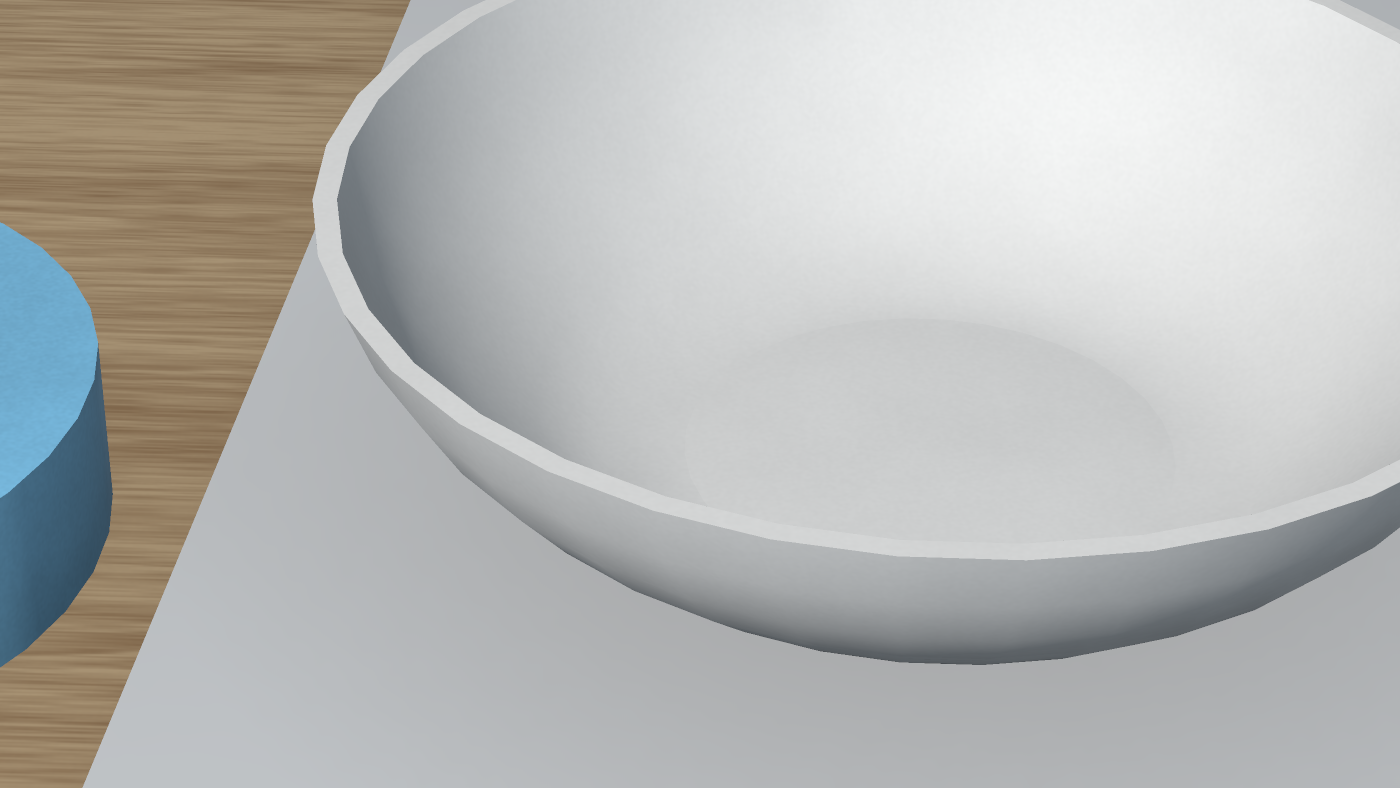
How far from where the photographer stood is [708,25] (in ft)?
1.62

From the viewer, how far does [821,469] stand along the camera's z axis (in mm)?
451

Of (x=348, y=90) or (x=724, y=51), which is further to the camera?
(x=348, y=90)

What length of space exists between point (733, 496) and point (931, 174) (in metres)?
0.07

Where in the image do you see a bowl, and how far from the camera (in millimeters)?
[897,302], 485 millimeters

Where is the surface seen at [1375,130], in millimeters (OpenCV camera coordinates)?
(91, -35, 471)

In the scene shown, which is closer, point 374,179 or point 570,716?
point 570,716

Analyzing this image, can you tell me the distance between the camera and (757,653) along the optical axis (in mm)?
425

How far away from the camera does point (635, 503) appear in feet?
1.24

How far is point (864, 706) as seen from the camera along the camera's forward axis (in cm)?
41.7

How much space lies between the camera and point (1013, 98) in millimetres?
497

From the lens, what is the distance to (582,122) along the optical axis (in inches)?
19.03

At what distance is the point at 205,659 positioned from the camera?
42.3 cm

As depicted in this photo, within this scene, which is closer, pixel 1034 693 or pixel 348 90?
pixel 1034 693

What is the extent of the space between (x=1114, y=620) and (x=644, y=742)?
2.39 inches

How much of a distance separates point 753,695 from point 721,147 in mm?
102

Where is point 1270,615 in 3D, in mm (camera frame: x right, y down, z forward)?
(71, 27, 433)

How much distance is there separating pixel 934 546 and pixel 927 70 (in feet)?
0.47
